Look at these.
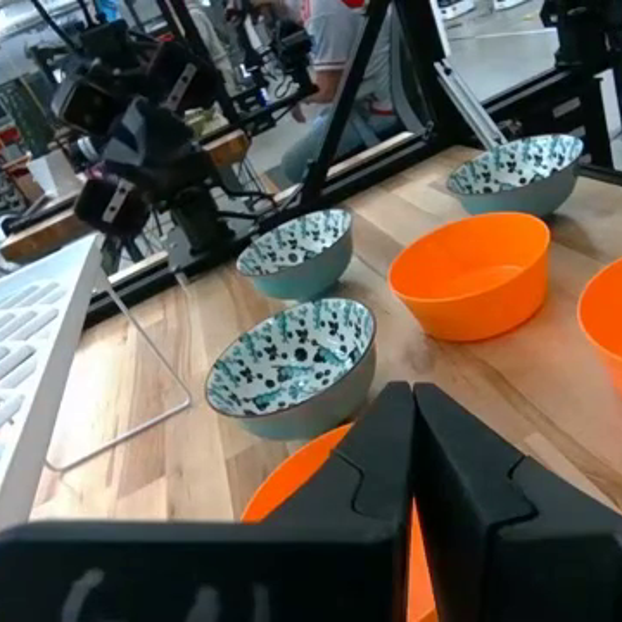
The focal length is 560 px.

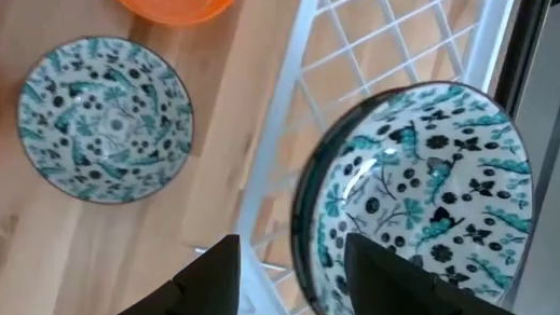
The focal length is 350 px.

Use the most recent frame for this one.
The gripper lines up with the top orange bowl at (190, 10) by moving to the left.
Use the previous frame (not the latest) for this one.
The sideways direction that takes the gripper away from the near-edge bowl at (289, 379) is right.
